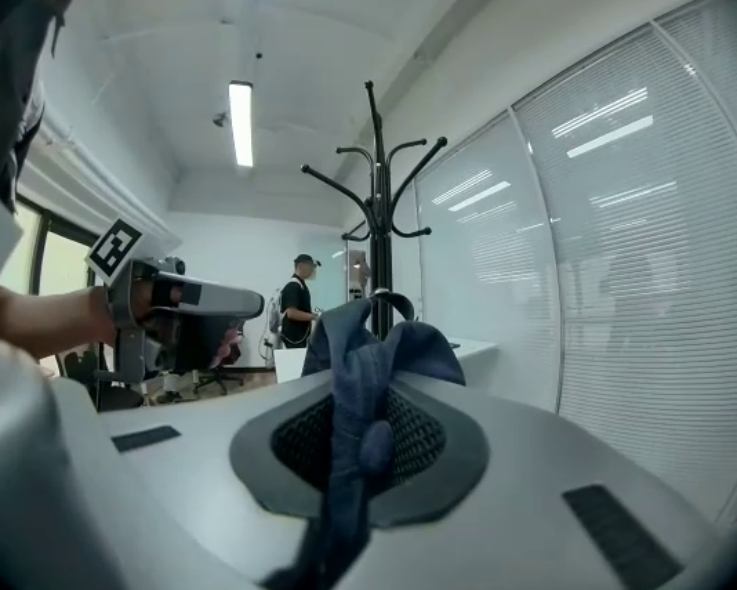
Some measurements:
Prompt: Find the rack and give the pixel.
Response: (377, 219)

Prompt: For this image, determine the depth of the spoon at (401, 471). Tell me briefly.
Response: This photo doesn't show any spoon.

